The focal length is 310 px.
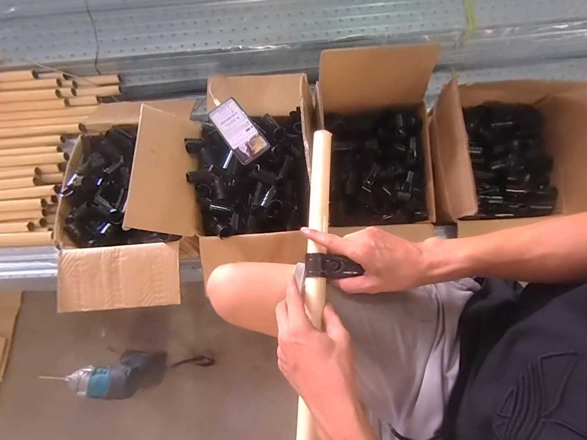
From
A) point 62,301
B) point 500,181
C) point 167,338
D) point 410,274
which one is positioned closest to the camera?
point 410,274

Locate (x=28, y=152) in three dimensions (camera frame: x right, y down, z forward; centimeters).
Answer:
(-74.0, -18.9, 85.8)

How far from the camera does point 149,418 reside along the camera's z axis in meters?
0.792

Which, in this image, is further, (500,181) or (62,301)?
(500,181)

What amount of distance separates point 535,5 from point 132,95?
4.149ft

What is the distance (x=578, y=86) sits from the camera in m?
0.698

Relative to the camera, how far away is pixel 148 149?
663 millimetres

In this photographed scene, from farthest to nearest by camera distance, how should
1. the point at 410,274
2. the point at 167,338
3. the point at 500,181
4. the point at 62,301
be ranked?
the point at 167,338 → the point at 500,181 → the point at 62,301 → the point at 410,274

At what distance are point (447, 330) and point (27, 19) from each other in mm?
1314

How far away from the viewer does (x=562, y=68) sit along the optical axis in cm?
103.6

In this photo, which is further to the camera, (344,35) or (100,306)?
(344,35)

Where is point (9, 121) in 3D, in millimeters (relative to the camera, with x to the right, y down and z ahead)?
(-819, -285, 888)

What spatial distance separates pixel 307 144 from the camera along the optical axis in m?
0.585

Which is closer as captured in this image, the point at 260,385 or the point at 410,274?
the point at 410,274

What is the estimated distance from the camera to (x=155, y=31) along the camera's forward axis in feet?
3.026

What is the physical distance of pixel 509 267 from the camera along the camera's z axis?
356 mm

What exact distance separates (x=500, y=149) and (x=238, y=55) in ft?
2.547

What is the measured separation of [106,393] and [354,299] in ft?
1.775

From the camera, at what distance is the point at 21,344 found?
34.01 inches

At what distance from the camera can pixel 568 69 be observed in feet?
3.377

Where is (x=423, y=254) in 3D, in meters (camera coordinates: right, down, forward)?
(0.158, 0.042, 0.374)

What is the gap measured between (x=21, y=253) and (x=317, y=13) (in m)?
1.062

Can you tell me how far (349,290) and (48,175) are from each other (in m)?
0.899
